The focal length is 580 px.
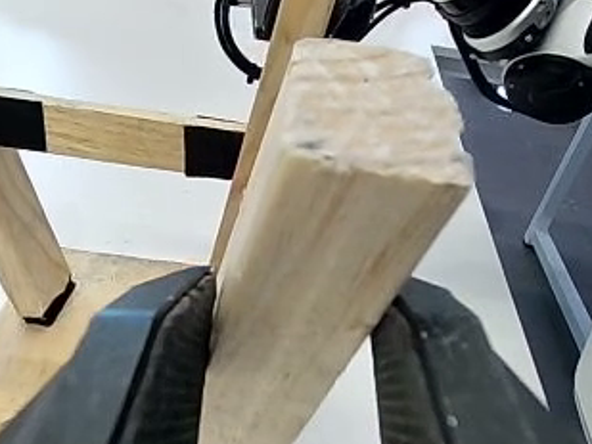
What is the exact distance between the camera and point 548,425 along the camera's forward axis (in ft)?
0.199

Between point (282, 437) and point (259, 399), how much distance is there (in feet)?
0.045

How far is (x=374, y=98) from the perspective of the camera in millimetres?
82

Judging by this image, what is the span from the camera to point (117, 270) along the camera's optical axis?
0.383 metres

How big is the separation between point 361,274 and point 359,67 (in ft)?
0.102

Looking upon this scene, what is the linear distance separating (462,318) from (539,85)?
38.3 centimetres

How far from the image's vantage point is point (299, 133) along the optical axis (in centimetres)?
7.4

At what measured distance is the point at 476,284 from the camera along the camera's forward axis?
445mm

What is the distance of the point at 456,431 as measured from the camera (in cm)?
5.9

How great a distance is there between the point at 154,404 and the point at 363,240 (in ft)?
0.110

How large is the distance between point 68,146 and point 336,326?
0.189 meters

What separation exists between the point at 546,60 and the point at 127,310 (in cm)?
40.0

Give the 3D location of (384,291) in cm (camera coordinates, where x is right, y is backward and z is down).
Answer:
(1.3, -8.3, 1.0)

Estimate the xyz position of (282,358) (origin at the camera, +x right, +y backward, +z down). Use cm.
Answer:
(-0.2, -9.5, 2.3)

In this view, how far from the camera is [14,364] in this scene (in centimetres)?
30.9

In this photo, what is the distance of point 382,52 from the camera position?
0.092 meters

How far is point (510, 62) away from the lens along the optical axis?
1.395ft

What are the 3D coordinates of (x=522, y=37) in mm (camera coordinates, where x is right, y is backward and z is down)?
(157, -409, -127)
